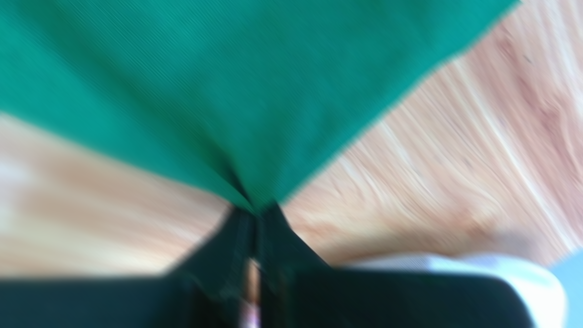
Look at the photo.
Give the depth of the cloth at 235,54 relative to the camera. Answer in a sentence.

It's about 114 mm away.

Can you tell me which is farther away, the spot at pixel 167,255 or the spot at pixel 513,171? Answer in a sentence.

The spot at pixel 513,171 is further away.

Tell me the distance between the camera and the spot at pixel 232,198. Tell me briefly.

142 mm from the camera.

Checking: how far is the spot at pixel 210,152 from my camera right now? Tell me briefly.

130 mm or so.

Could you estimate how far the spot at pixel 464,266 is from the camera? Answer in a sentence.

Its depth is about 198 mm.

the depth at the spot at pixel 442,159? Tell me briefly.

Around 172 mm.

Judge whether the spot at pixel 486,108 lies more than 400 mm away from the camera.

No

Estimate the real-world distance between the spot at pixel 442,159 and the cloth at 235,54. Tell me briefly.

roughly 104 mm

